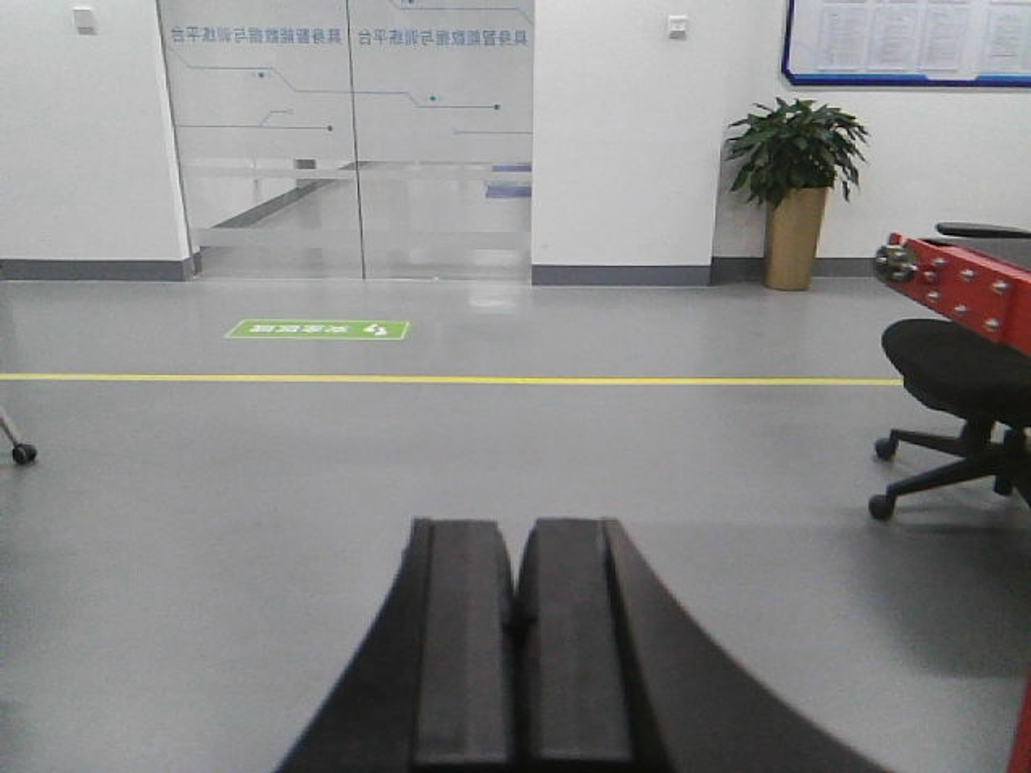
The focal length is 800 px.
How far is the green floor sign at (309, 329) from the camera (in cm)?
337.0
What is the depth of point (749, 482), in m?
2.13
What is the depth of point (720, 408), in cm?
259.9
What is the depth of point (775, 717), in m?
0.08
